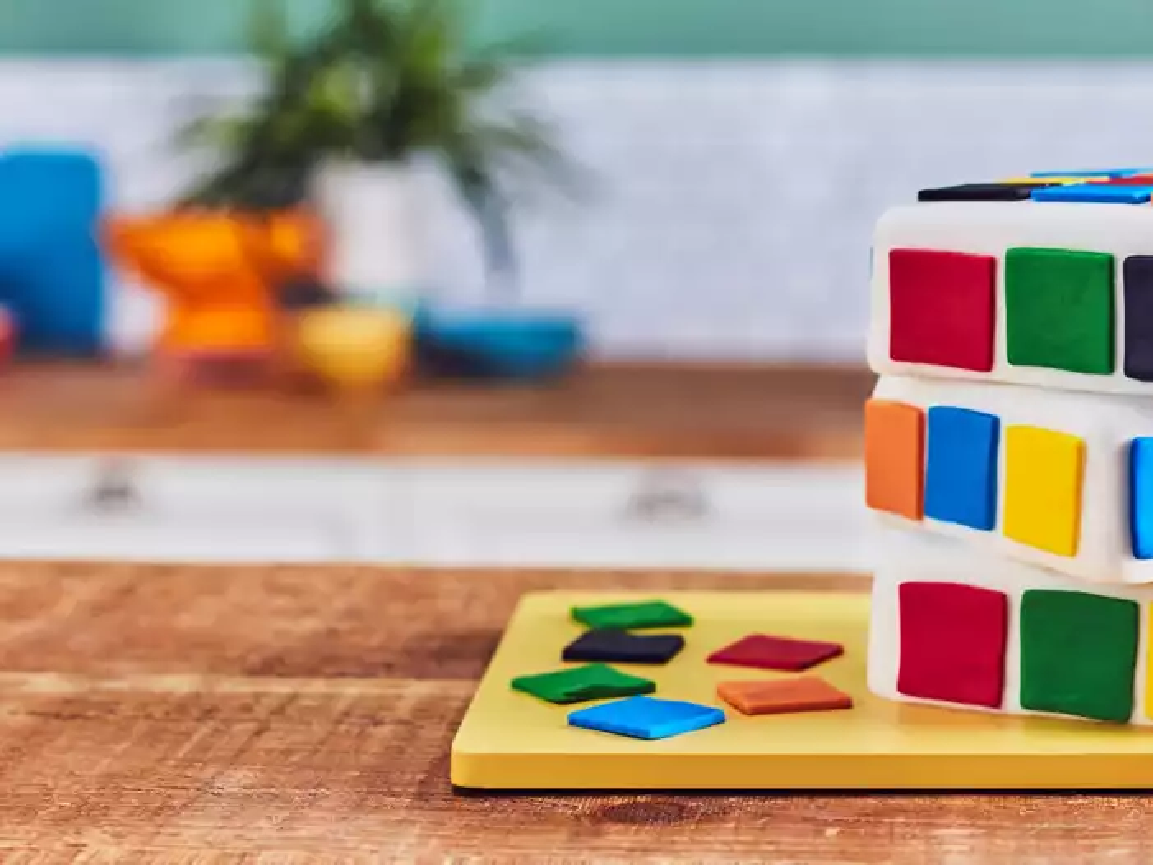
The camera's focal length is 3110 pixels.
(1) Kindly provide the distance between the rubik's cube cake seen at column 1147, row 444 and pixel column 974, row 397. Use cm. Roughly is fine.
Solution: It's about 7 cm.
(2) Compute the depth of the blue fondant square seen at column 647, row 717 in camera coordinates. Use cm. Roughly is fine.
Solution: Close to 103 cm.
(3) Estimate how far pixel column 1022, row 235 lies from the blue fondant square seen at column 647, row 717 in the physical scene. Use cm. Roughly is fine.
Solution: Best guess: 20 cm.
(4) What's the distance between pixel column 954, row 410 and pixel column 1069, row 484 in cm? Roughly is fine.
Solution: About 6 cm apart.
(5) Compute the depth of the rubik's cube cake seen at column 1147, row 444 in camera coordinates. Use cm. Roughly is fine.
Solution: 100 cm, roughly.
